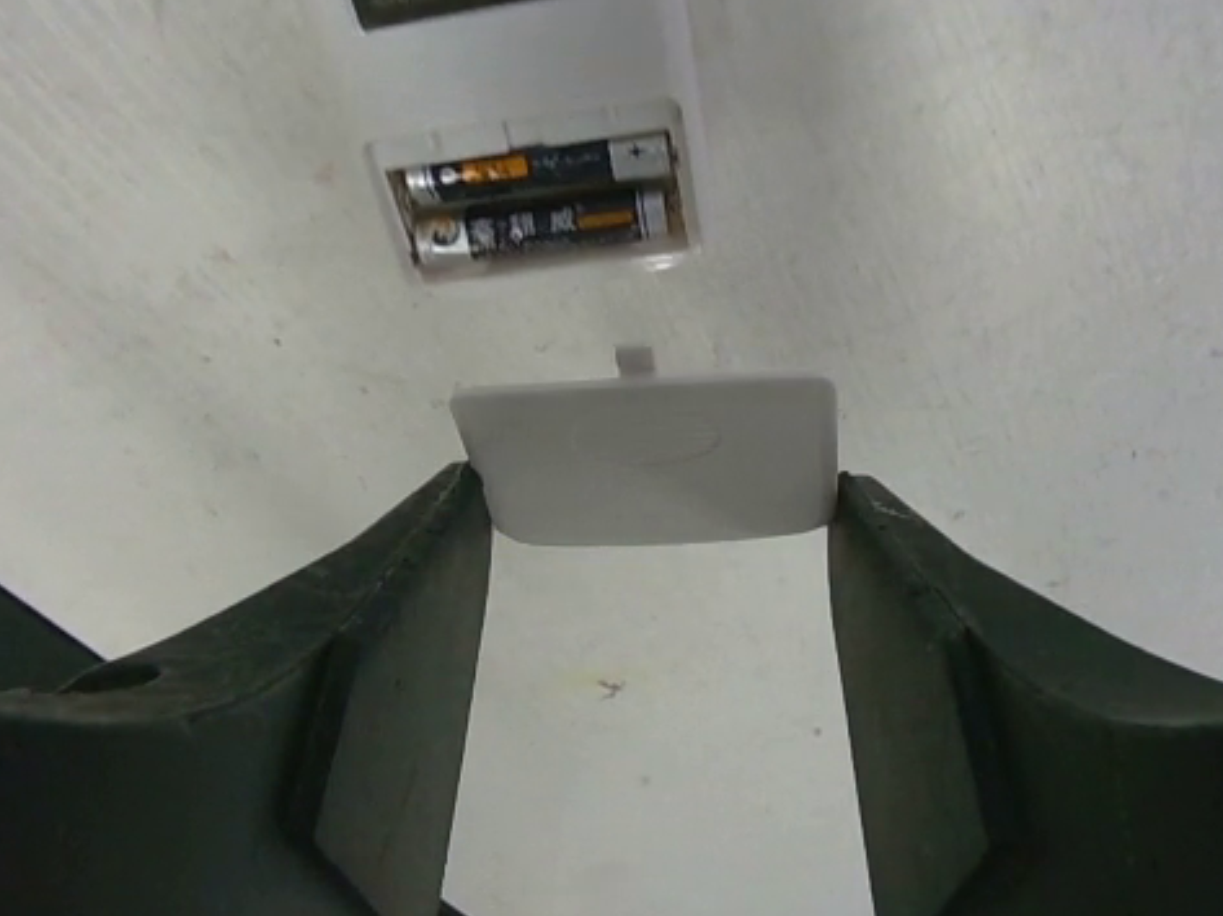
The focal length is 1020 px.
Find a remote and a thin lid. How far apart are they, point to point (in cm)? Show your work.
Remote: at (502, 58), depth ≈ 14.4 cm
Thin lid: at (650, 451), depth ≈ 13.9 cm
Gap in the image plane ≈ 5.9 cm
Depth gap = 14.4 - 13.9 = 0.5 cm
Straight-line distance = √(gap in the image plane² + depth gap²) = √(5.9² + 0.5²) = 5.9 cm
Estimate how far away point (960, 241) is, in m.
0.187
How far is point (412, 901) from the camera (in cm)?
10.4
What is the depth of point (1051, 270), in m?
0.191
